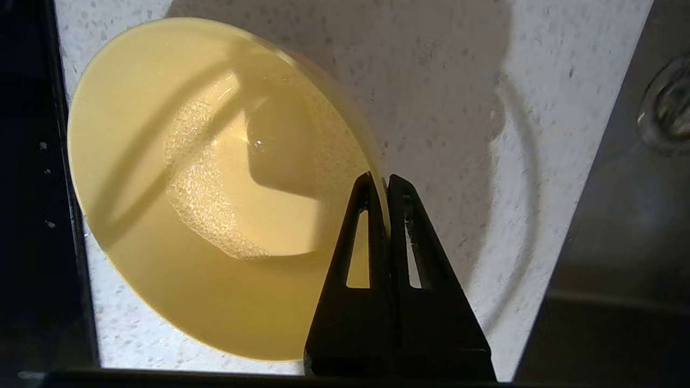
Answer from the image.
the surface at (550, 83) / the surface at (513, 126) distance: 1.1 in
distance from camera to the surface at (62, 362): 9.1 in
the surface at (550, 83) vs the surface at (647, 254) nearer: The surface at (550, 83)
